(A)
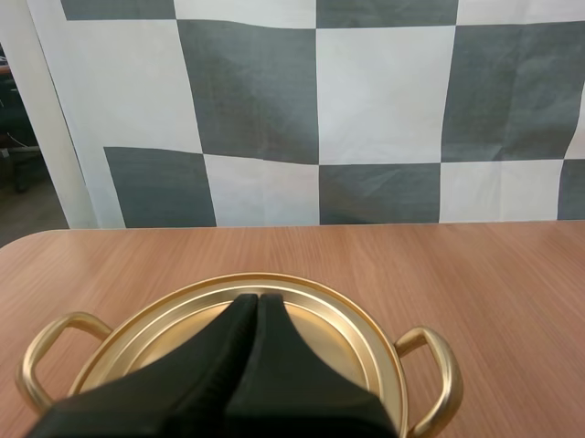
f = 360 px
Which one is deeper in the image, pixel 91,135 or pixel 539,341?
Pixel 91,135.
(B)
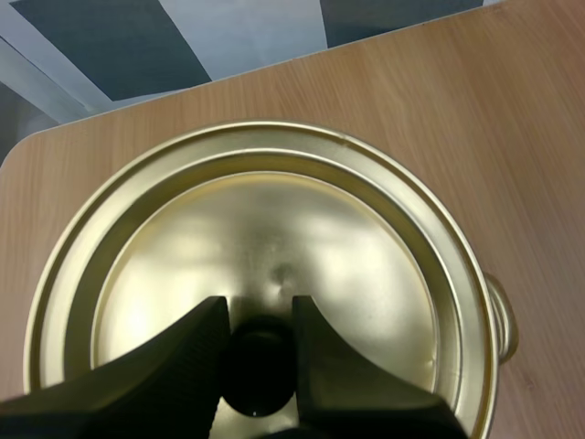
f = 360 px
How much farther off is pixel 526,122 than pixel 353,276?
Approximately 15.4 centimetres.
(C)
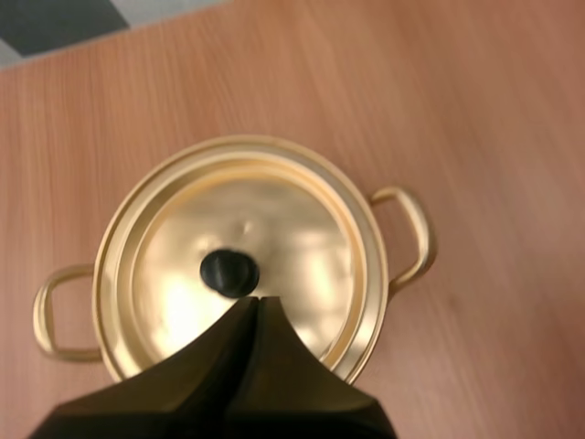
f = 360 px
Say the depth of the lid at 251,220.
Approximately 22.4 centimetres.
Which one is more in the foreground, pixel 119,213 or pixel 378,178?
Pixel 119,213.
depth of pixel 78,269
Approximately 22.9 centimetres.
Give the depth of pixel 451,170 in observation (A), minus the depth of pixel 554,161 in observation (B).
16.4 centimetres.
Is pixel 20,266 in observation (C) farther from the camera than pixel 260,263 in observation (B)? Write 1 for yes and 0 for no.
1
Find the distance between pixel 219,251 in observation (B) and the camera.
Approximately 15.2 centimetres.
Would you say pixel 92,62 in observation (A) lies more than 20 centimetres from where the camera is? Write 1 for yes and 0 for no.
1
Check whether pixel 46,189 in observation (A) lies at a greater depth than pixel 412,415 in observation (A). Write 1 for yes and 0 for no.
1
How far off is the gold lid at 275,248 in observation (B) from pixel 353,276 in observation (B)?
Approximately 3.5 centimetres.
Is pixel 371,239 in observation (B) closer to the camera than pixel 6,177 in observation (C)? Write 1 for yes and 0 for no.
1
